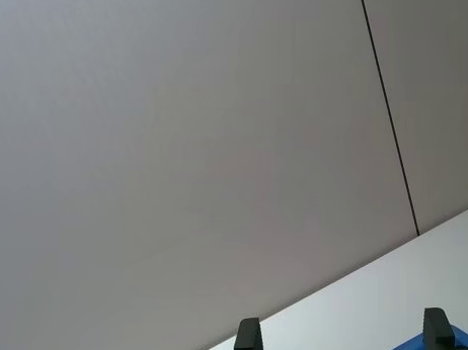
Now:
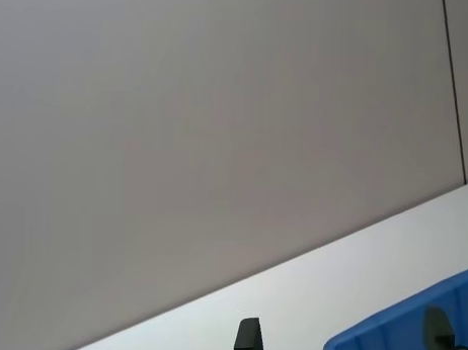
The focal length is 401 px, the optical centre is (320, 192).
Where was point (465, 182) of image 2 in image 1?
[418, 233]
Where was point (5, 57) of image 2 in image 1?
out of view
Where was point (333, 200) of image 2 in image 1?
[282, 266]
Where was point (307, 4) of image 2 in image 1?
[240, 75]
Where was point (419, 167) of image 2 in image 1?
[367, 224]
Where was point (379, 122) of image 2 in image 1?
[322, 184]
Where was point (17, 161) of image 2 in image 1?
out of view
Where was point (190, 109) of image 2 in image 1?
[123, 186]
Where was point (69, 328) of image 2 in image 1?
out of view
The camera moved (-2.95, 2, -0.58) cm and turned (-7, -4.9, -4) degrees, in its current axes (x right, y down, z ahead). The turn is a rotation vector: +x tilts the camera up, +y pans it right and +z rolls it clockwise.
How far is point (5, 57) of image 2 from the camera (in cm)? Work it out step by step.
Same point in image 1: out of view, so can't triangulate
Depth ≈ 38.4 cm
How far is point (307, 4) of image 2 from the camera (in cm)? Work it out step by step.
Same point in image 1: (240, 75)
Lens distortion: small
Without the rotation = (240, 75) rotated by (7, 4.9, 4) degrees = (283, 17)
Parallax in x = 283 − 307 = -24 px
Pixels from centre = 283 − 320 = -37 px
Depth = (focal length × move right − pixels from centre × move ahead) / parallax = (401 × (-2.95) − (-37) × (-0.58)) / (-24) = (-1182.95 − 21.46) / (-24) = -1204.41 / (-24) = 50.2 cm
